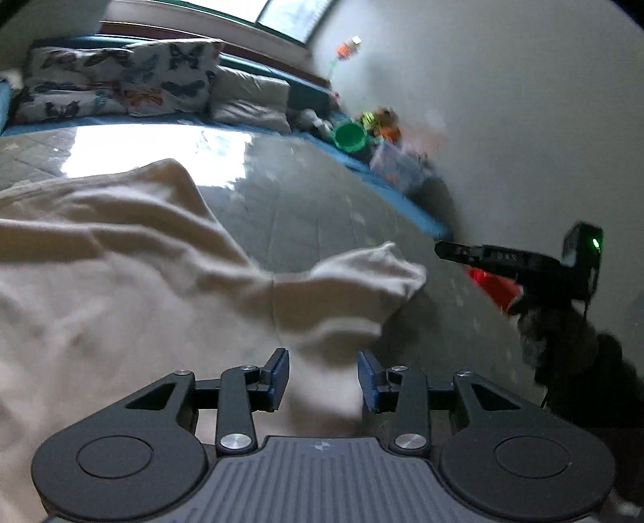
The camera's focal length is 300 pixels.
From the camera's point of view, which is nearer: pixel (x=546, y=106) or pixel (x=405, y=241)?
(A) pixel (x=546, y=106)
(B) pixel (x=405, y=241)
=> B
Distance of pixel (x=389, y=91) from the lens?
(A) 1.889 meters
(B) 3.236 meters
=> A
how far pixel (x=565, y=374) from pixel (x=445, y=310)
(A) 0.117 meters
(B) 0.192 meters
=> B
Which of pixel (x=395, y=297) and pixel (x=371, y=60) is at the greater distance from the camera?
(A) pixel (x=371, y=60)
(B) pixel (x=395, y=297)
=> A
